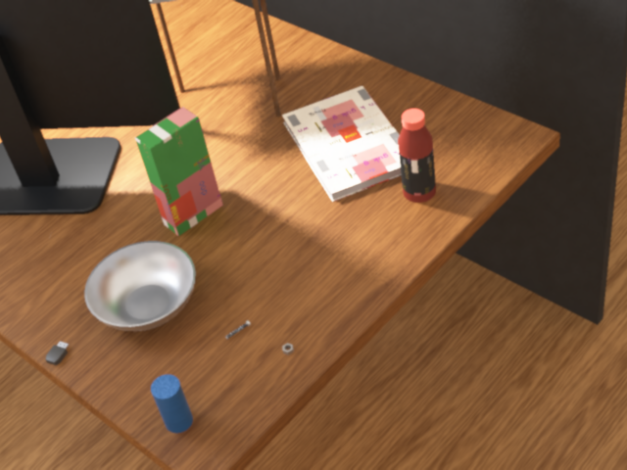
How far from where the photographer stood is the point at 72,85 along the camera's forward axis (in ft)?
4.947

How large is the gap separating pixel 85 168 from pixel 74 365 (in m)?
0.382

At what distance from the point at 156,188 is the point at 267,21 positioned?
1.190ft

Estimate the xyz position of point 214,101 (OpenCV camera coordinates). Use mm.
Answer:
(-164, -221, 1736)

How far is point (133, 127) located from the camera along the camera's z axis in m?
1.717

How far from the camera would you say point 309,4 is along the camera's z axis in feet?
6.733

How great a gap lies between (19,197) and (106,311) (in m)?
0.309

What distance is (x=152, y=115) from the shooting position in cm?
153.2

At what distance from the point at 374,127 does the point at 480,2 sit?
31.0 cm

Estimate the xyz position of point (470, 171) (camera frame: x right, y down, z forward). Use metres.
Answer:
(0.229, -0.092, 1.539)

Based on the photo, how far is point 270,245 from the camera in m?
1.491

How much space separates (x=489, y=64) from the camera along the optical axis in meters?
1.814

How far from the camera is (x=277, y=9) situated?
2.133m

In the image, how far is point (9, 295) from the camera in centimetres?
149.2

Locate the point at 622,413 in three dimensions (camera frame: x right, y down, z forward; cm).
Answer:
(56.1, 32.5, 192.8)

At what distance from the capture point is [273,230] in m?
1.510

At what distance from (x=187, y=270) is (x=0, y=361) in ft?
3.078
